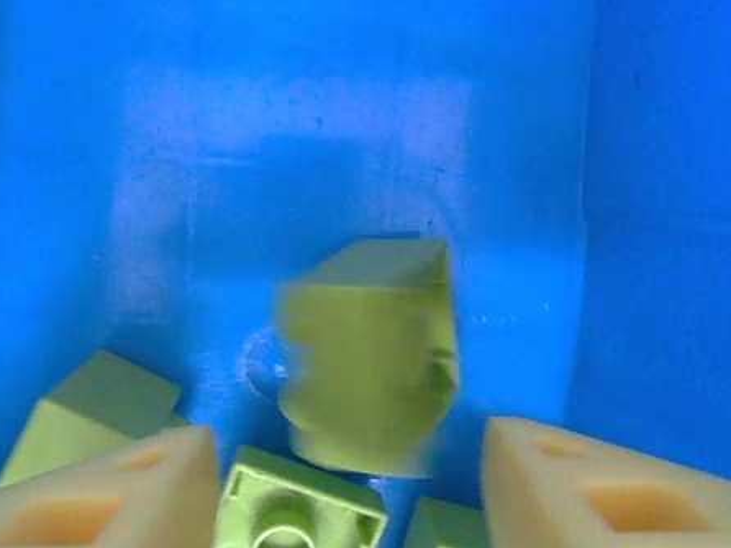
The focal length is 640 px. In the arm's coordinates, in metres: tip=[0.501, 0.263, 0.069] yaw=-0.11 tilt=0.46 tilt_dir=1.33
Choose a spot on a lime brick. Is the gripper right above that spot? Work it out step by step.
Lime brick: at (366, 356)
Going straight down, the gripper lands at: (350, 451)
Error right in the picture ≈ 0.002 m
Error up in the picture ≈ 0.015 m
Picture right, in the arm's axes = (cos(yaw), sin(yaw)) = (cos(-0.11), sin(-0.11)) = (0.994, -0.110)
Picture up, in the arm's axes = (-sin(yaw), cos(yaw)) = (0.110, 0.994)
Move = error right · picture right + error up · picture up = 0.002 · (0.994, -0.110) + 0.015 · (0.110, 0.994) = (0.004, 0.015) m
Target = tip + move = (0.501, 0.263) + (0.004, 0.015) = (0.505, 0.278) m
Length of the move = √(0.004² + 0.015²) = 0.016 m
Lined up (within 0.02 m)? 0.016 < 0.02, so yes
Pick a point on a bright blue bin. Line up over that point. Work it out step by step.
Bright blue bin: at (276, 12)
Going straight down, the gripper lands at: (350, 451)
Error right in the picture ≈ -0.010 m
Error up in the picture ≈ 0.076 m
Picture right, in the arm's axes = (cos(yaw), sin(yaw)) = (cos(-0.11), sin(-0.11)) = (0.994, -0.110)
Picture up, in the arm's axes = (-sin(yaw), cos(yaw)) = (0.110, 0.994)
Move = error right · picture right + error up · picture up = -0.010 · (0.994, -0.110) + 0.076 · (0.110, 0.994) = (-0.002, 0.077) m
Target = tip + move = (0.501, 0.263) + (-0.002, 0.077) = (0.499, 0.340) m
Length of the move = √((-0.002)² + 0.077²) = 0.077 m
Already lined up (within 0.02 m)? 0.077 ≥ 0.02, so no
